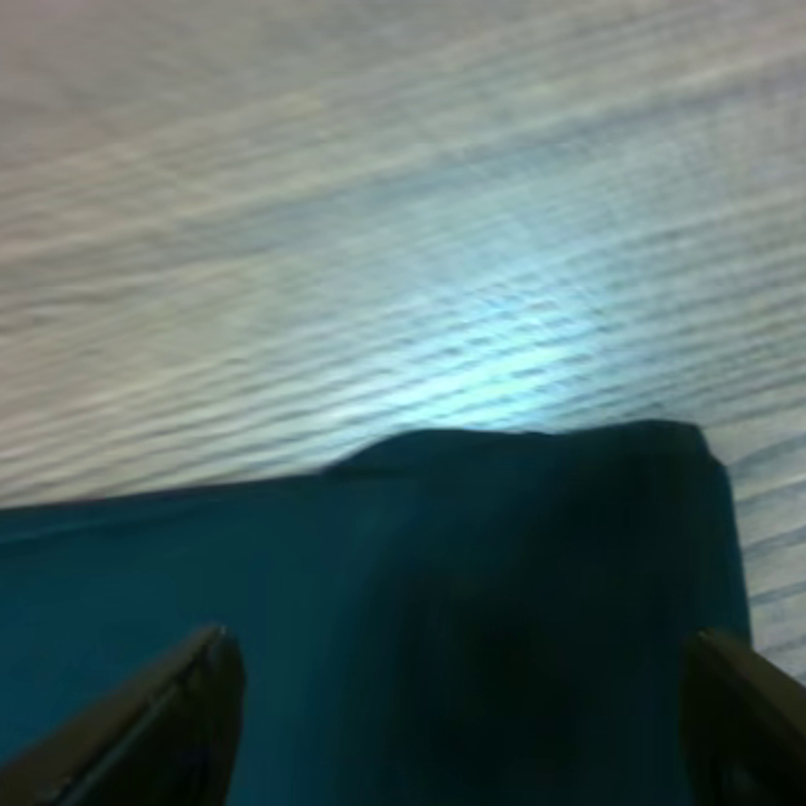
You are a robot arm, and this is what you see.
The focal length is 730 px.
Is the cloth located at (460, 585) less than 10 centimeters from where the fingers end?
yes
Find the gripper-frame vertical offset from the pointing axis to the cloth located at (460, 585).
4.3 centimeters down
